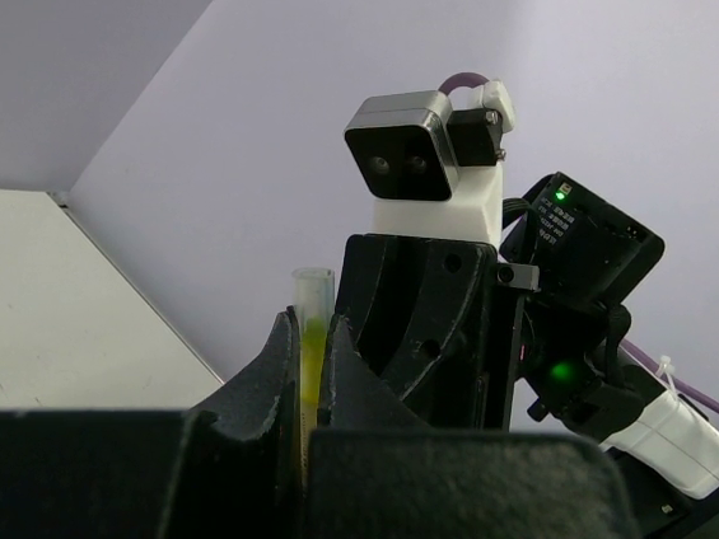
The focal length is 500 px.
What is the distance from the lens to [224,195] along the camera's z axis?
2.570 ft

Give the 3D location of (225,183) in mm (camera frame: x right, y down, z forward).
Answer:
(-212, -136, 781)

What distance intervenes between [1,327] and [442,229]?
0.534 meters

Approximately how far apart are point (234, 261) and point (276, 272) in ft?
0.239

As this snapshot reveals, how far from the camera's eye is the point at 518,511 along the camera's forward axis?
30 millimetres

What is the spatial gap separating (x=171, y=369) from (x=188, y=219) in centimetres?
24.7

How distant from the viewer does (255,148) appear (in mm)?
766

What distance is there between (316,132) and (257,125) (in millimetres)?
95

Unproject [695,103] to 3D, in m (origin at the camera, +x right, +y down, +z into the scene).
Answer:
(0.433, -0.214, 0.650)

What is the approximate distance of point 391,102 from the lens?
8.24 inches

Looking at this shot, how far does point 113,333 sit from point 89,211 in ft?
0.940

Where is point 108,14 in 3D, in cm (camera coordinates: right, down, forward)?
(-32.5, -33.1, 62.7)

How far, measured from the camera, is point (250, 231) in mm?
781

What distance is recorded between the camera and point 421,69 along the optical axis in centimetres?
70.8

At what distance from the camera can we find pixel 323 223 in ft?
2.488

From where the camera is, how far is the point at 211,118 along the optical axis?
774mm

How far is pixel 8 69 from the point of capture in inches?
22.65

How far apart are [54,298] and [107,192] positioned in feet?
0.865

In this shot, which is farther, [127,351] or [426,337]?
[127,351]

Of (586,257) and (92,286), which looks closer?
(586,257)

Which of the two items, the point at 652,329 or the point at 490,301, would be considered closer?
the point at 490,301

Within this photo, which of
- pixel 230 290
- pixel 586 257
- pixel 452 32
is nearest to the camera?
pixel 586 257

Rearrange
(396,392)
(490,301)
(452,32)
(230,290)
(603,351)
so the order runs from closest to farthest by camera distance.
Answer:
1. (396,392)
2. (490,301)
3. (603,351)
4. (452,32)
5. (230,290)
